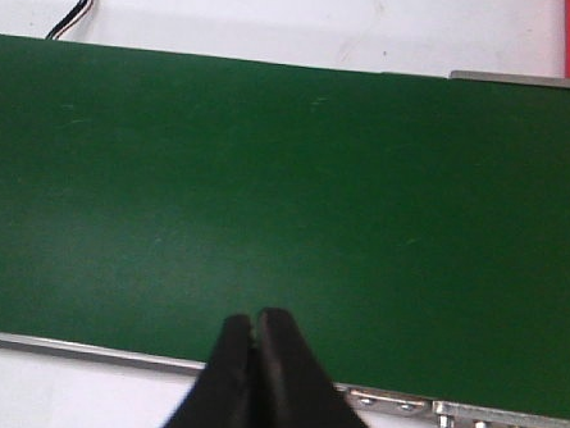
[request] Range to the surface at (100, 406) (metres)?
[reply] It's 0.324 metres away.
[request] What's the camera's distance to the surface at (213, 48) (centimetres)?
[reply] Looks like 39.7 centimetres.
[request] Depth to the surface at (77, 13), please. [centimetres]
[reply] 39.9 centimetres from the camera.
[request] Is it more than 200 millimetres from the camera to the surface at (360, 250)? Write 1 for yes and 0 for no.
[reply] 1
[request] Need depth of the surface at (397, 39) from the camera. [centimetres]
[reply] 39.7 centimetres or so.
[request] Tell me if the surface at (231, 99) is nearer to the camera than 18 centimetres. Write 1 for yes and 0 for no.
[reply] 0
